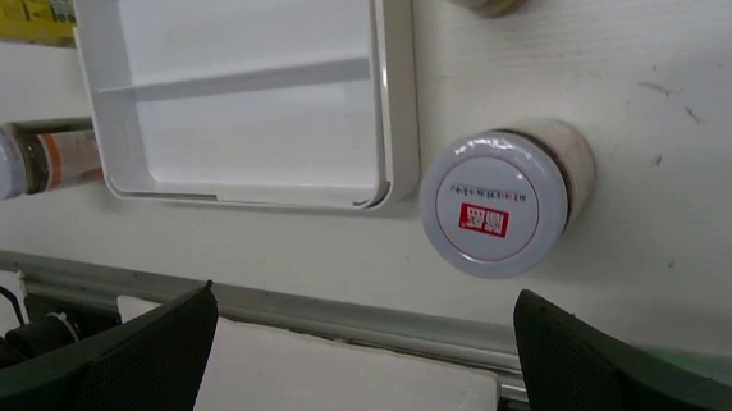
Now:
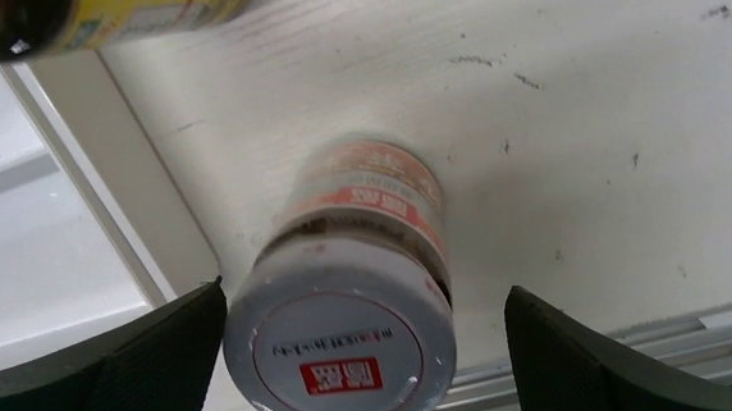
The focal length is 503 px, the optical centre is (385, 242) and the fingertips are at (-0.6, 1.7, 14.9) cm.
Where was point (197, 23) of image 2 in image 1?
[483, 6]
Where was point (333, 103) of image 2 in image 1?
[544, 90]
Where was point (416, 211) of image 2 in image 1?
[571, 156]
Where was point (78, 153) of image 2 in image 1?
[383, 63]
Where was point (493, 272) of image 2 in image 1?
[612, 259]
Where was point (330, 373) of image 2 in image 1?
[478, 215]
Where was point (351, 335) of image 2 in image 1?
[501, 192]
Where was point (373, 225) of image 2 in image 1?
[542, 143]
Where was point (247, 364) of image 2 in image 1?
[432, 191]
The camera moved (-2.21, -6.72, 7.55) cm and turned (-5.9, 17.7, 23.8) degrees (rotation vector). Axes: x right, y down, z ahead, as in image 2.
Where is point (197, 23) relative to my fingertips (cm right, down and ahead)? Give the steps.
Match in image 1: (483, 6)
Lens distortion: small
Corrected for the turn = (483, 6) rotated by (5.9, -17.7, -23.8) degrees = (208, -53)
Disparity in y = -53 - 23 = -76 px
Pixels from centre = -53 - 242 = -295 px
Depth = (focal length * move down - pixels from centre * move ahead) / disparity = (503 * (-6.72) - (-295) * 7.55) / (-76) = (-3380.16 - (-2227.25)) / (-76) = -1152.91 / (-76) = 15.2 cm
Right of the camera = (x - centre x) * depth / focal length = (197 - 385) * 15.2 / 503 = -5.7 cm
Down from the camera = (y - centre y) * depth / focal length = (23 - 242) * 15.2 / 503 = -6.6 cm
From the fingertips = (right, down, depth) - fingertips = (-5.7, -6.6, 15.2) - (-0.6, 1.7, 14.9) = (-5.1, -8.3, 0.3) cm
Between the fingers? no
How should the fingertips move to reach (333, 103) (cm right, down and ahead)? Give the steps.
Match in image 1: (544, 90)
Lens distortion: small
Corrected for the turn = (544, 90) rotated by (5.9, -17.7, -23.8) degrees = (305, 17)
Disparity in y = 17 - 103 = -86 px
Pixels from centre = 17 - 242 = -225 px
Depth = (focal length * move down - pixels from centre * move ahead) / disparity = (503 * (-6.72) - (-225) * 7.55) / (-86) = (-3380.16 - (-1698.75)) / (-86) = -1681.41 / (-86) = 19.6 cm
Right of the camera = (x - centre x) * depth / focal length = (333 - 385) * 19.6 / 503 = -2.0 cm
Down from the camera = (y - centre y) * depth / focal length = (103 - 242) * 19.6 / 503 = -5.4 cm
From the fingertips = (right, down, depth) - fingertips = (-2.0, -5.4, 19.6) - (-0.6, 1.7, 14.9) = (-1.4, -7.1, 4.7) cm
Between the fingers? no
